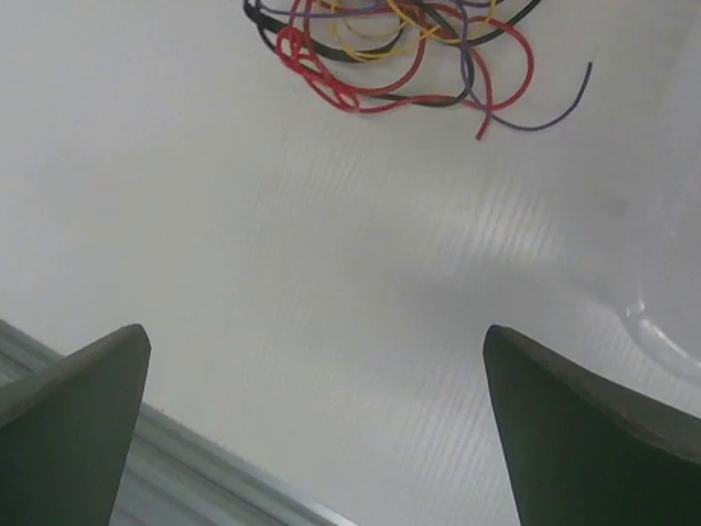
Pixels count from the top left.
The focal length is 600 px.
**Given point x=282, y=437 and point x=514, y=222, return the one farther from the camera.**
point x=282, y=437

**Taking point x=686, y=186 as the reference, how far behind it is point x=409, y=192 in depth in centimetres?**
4.3 cm

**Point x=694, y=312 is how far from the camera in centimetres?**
28.0 cm

